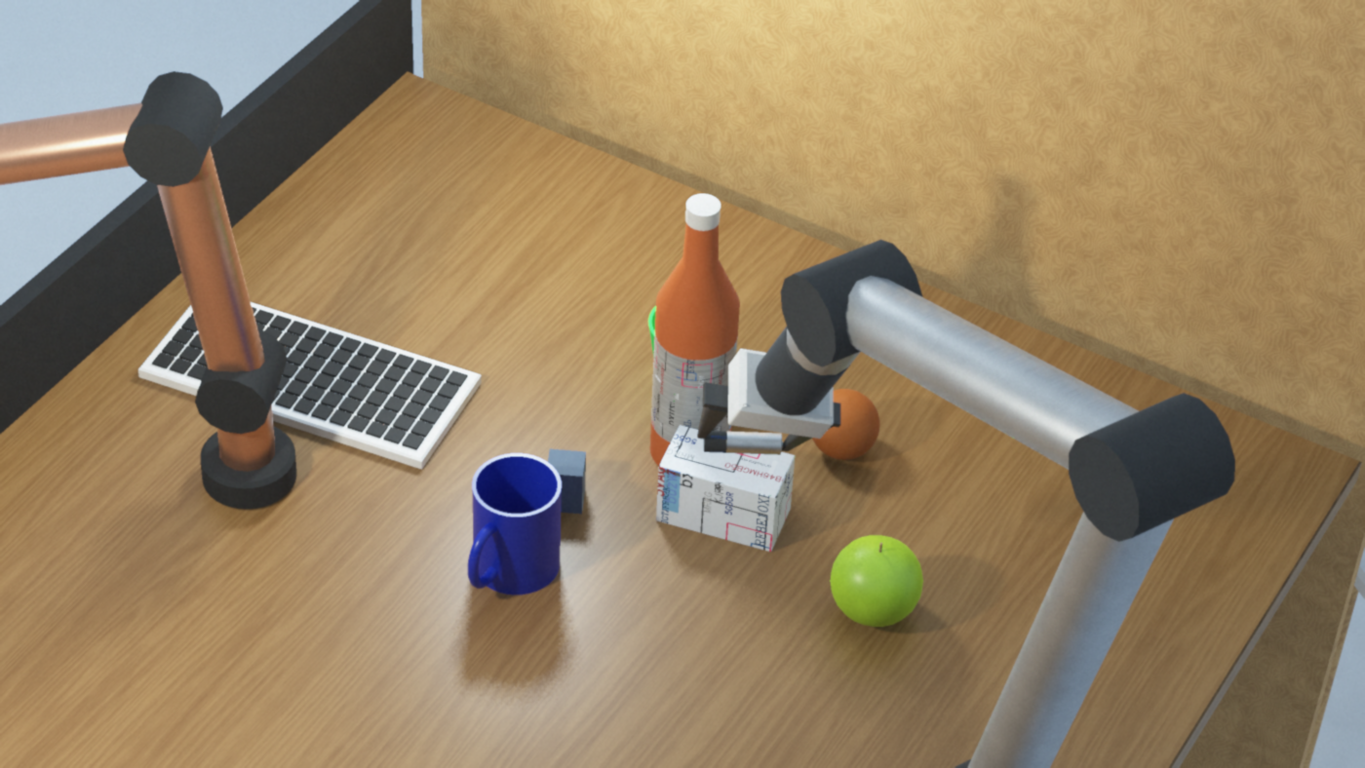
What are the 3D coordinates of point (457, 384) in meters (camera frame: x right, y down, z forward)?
(-0.215, 0.000, 2.882)

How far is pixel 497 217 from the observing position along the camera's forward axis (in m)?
3.089

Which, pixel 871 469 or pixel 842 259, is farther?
pixel 871 469

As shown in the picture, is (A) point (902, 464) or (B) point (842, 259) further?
(A) point (902, 464)

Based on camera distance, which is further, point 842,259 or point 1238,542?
point 1238,542

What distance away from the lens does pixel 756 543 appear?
2.758 meters

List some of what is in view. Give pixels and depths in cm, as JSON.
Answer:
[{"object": "box", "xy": [724, 491], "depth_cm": 272.7}, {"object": "keyboard", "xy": [337, 385], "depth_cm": 287.4}]

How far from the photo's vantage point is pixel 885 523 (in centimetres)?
279.1

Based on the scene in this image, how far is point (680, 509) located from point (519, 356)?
276 millimetres

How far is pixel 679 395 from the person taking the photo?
9.044ft

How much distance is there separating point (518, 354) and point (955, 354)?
0.870 m

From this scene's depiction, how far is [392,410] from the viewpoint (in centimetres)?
285.5

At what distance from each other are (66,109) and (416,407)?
2030 millimetres

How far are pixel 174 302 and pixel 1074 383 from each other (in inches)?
47.16

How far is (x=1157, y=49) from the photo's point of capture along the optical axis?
278.6cm

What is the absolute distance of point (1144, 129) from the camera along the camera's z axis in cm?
285.0

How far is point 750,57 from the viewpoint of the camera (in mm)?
3062

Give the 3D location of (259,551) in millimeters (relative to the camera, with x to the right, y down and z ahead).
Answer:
(-384, 152, 2736)
